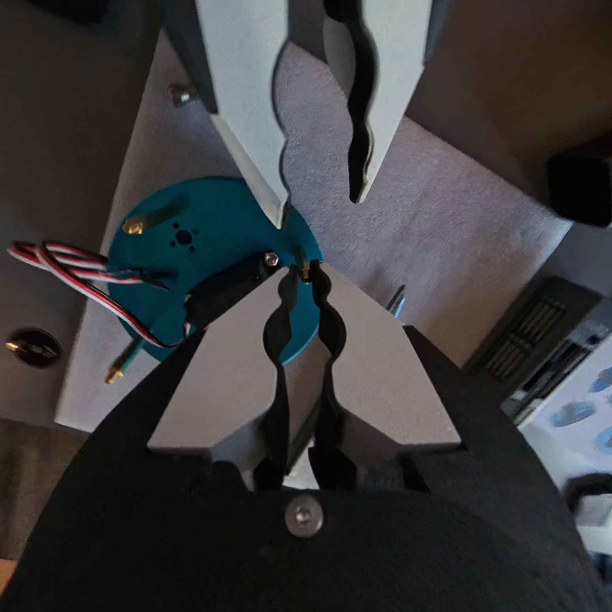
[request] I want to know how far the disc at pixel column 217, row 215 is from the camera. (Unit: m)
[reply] 0.164m.
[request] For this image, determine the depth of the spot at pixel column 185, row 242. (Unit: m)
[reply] 0.169m.
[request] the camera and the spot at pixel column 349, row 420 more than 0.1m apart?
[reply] No.
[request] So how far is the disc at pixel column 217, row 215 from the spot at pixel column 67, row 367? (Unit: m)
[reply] 0.182m.
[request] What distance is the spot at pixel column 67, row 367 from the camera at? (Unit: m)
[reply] 0.244m.
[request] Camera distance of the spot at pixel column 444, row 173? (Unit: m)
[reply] 0.200m.
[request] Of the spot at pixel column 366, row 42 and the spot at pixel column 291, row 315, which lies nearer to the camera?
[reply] The spot at pixel column 366, row 42.
